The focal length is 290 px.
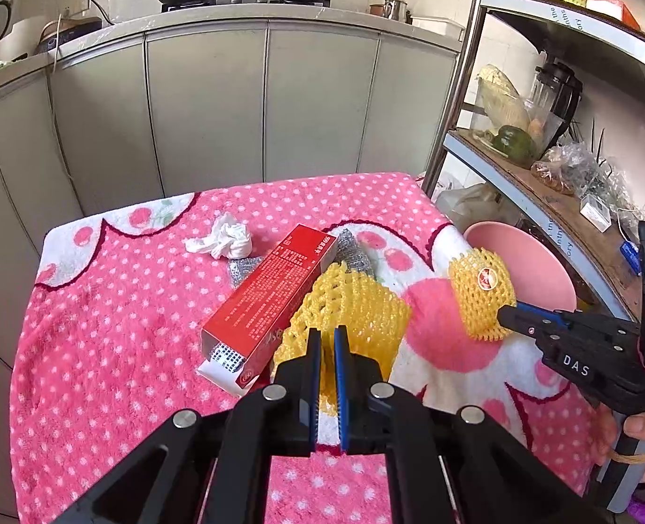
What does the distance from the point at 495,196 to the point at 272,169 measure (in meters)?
0.795

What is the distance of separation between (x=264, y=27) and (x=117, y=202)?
0.828m

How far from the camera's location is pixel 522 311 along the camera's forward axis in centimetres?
18.8

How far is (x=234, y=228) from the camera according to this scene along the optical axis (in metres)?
0.265

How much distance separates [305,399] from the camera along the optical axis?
0.079 metres

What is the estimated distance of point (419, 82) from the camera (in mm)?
961

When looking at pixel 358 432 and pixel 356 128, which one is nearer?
pixel 358 432

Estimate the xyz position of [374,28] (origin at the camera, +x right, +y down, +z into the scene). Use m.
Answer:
(0.175, -0.809, 0.752)

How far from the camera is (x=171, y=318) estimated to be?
0.720ft

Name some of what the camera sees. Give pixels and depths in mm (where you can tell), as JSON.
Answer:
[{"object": "pink bin", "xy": [533, 264], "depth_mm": 429}, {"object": "pink dotted blanket", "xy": [109, 321], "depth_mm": 204}, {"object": "metal shelf rack", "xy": [542, 189], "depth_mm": 444}, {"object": "red carton", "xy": [274, 292], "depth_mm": 215}, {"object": "crumpled white tissue", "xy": [227, 241], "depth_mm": 261}, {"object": "yellow foam fruit net", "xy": [354, 306]}]

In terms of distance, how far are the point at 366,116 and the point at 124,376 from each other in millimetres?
1122

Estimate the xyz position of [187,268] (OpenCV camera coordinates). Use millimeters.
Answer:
(-129, 6, 258)

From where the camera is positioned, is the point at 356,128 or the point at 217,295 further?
the point at 356,128

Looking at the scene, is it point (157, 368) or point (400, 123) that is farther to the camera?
point (400, 123)

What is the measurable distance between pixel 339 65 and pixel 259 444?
1075 millimetres

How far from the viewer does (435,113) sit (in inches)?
42.90

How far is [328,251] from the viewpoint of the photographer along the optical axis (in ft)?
0.824

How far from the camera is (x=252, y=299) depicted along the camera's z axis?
0.208m
